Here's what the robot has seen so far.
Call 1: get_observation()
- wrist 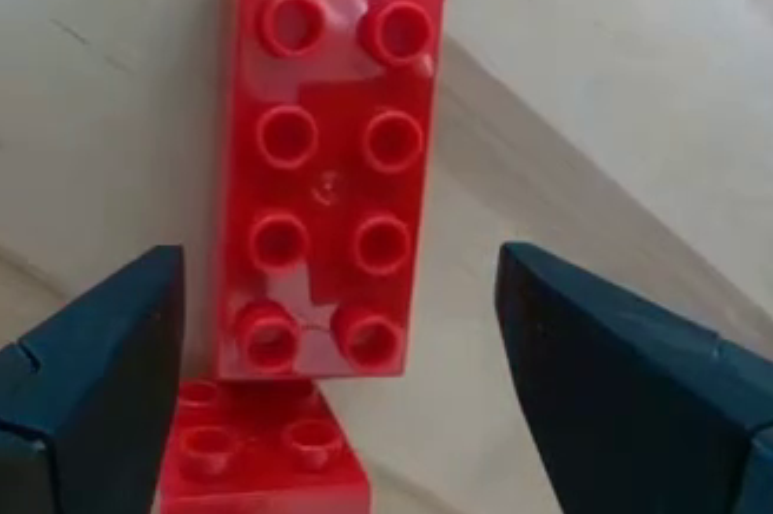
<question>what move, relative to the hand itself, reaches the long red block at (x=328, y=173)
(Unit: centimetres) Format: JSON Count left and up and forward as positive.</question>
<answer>{"left_cm": 0.5, "up_cm": 1.2, "forward_cm": 1.3}</answer>
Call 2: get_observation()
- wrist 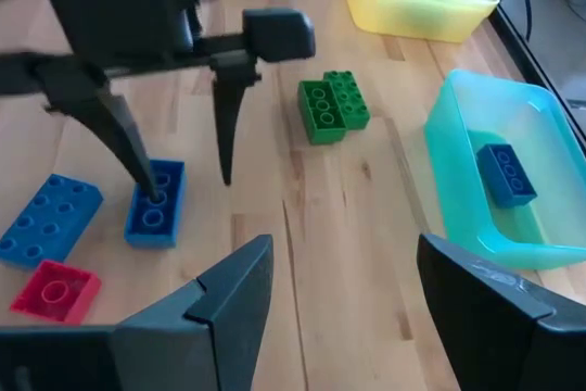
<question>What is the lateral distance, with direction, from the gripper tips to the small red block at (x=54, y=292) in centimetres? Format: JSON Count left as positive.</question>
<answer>{"left_cm": 17.2}</answer>
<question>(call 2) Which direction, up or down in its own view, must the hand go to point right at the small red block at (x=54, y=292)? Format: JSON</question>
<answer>{"estimate": "down"}</answer>
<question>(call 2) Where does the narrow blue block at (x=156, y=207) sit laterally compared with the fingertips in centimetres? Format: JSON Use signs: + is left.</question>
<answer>{"left_cm": 12.8}</answer>
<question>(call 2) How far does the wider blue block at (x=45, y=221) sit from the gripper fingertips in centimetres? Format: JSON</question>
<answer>{"estimate_cm": 22.2}</answer>
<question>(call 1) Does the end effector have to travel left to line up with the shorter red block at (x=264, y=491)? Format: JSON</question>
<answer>{"estimate": true}</answer>
